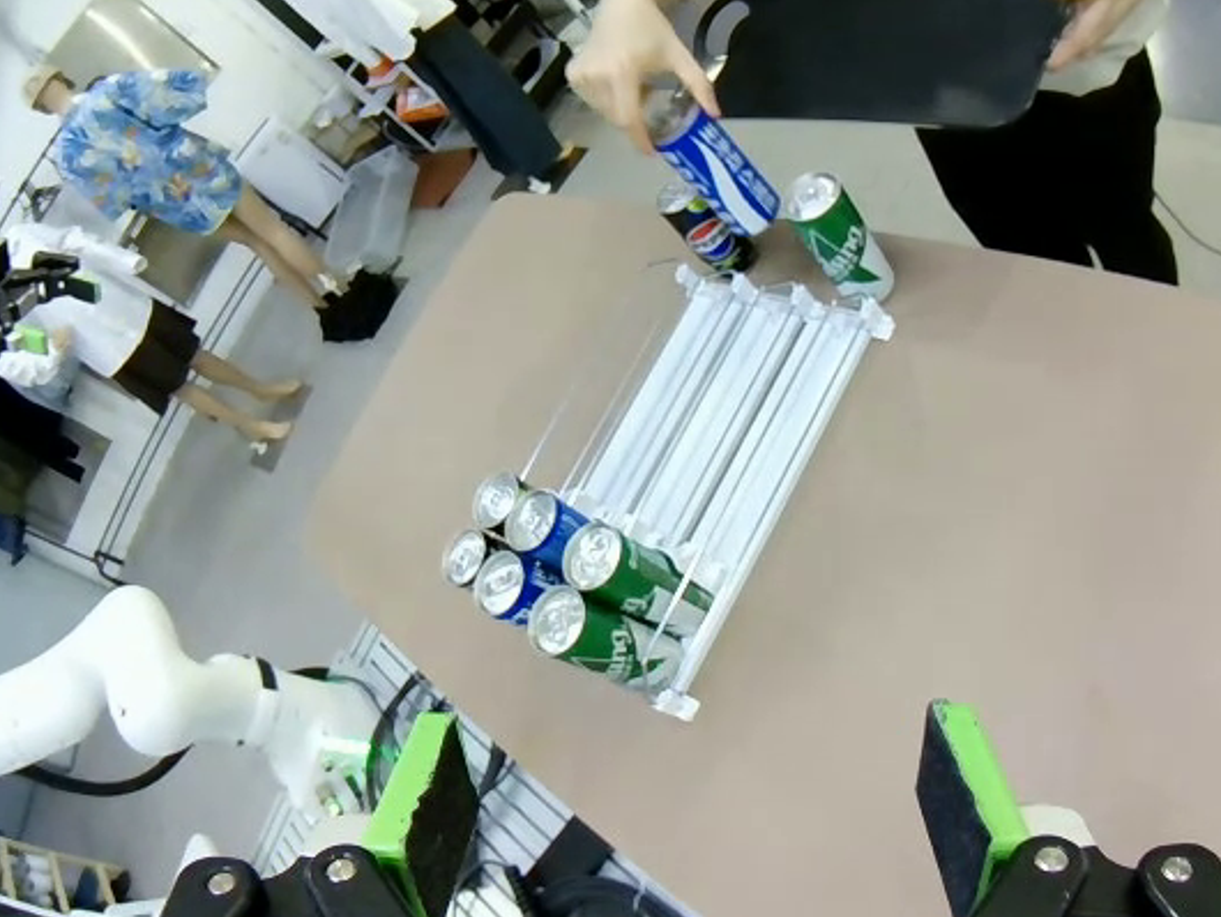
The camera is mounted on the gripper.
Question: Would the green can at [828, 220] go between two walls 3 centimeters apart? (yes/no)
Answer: No.

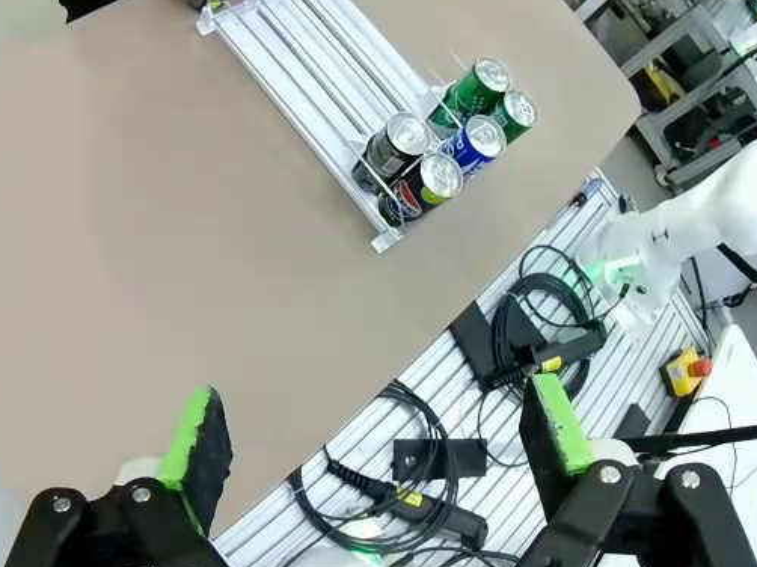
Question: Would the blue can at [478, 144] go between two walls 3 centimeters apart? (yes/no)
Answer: No.

